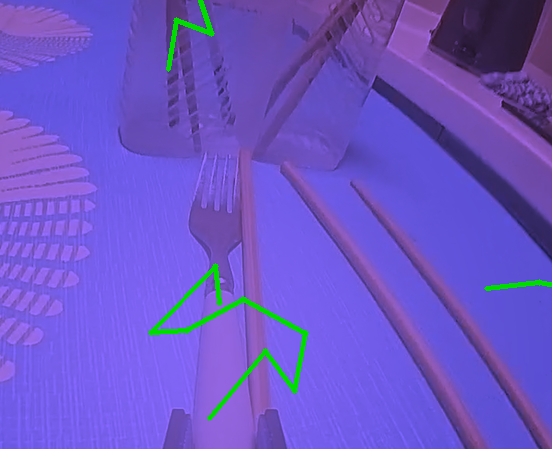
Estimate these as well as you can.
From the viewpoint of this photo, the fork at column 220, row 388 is 0.13 meters away.
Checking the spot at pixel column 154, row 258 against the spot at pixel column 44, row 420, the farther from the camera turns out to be the spot at pixel column 154, row 258.
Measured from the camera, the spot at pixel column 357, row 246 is 0.23 meters away.
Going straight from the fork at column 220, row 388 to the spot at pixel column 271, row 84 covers 0.18 meters.
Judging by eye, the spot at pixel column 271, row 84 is 0.26 meters from the camera.
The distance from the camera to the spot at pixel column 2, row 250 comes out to 0.16 meters.
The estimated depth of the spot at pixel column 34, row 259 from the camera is 0.16 meters.
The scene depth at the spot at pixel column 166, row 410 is 0.13 meters.
